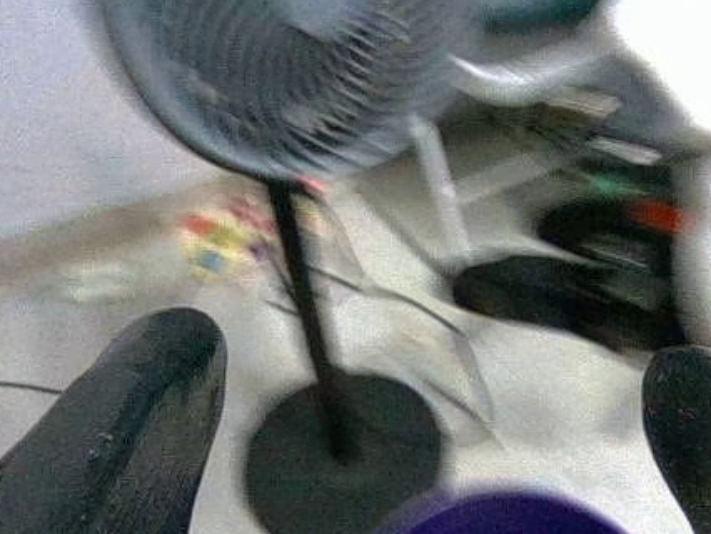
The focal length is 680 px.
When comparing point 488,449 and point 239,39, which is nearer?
point 239,39

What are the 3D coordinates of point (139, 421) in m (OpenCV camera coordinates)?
(-0.022, 0.016, 0.070)

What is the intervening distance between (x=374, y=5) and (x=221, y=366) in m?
0.397

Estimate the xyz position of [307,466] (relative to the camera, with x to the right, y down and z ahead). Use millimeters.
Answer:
(-62, 260, 876)

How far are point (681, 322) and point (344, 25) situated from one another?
32.3 cm

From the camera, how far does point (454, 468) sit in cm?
86.6

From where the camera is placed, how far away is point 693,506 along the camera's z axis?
0.087 meters

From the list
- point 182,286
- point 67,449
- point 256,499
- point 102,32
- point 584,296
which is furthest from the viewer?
point 182,286

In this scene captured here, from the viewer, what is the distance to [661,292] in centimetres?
19.7

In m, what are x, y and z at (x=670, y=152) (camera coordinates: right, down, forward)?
(0.081, -0.030, 0.173)

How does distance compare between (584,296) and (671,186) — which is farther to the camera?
(584,296)

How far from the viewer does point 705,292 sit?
18.1cm

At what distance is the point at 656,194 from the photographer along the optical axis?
187mm

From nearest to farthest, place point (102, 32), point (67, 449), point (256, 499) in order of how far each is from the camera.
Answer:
1. point (67, 449)
2. point (102, 32)
3. point (256, 499)

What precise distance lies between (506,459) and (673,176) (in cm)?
75.2

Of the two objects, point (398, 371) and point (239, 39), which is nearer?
point (239, 39)

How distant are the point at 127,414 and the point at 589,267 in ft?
0.599

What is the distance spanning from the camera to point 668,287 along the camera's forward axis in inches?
7.64

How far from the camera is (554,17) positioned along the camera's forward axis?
3.193 ft

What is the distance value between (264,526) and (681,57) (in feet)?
2.587

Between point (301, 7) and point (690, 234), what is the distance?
31.4cm

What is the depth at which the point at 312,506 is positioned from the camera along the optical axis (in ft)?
2.753

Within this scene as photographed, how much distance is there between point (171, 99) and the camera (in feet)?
1.372
